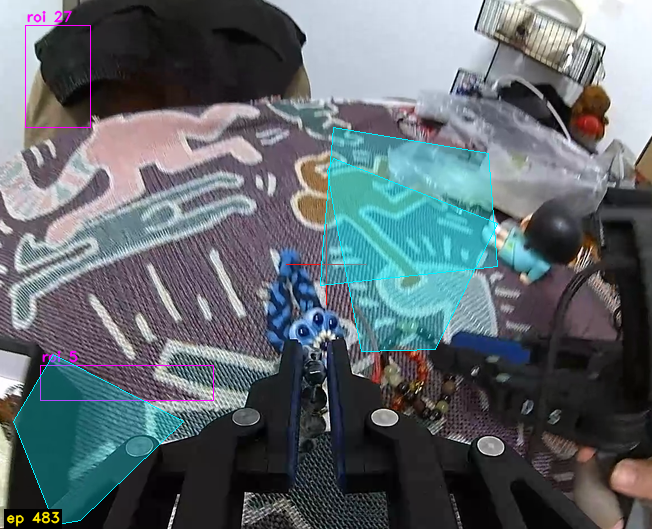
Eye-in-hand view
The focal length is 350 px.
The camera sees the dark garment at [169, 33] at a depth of 43cm.
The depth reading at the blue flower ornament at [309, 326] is 20cm.
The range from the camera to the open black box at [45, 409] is 11cm.
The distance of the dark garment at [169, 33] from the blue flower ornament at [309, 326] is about 53cm.
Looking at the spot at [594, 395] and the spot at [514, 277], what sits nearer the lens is the spot at [594, 395].
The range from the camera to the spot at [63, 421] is 13cm.
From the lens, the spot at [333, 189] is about 34cm away.
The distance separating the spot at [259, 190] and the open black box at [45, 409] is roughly 25cm.
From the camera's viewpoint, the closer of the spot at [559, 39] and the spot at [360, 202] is the spot at [360, 202].
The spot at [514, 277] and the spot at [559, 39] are 56cm apart.
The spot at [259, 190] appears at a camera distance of 31cm.
